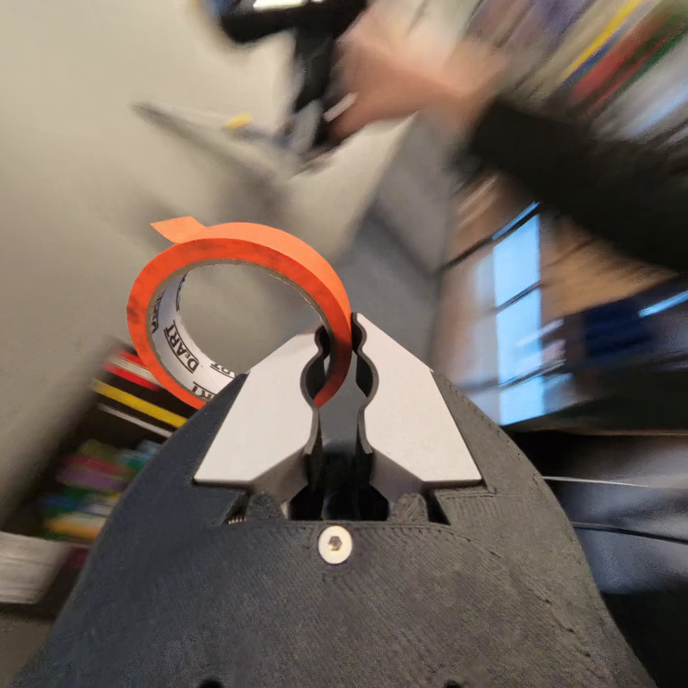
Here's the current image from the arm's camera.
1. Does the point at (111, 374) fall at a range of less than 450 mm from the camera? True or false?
True
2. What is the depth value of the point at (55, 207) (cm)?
22.3 cm
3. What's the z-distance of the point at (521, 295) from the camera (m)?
2.057 m
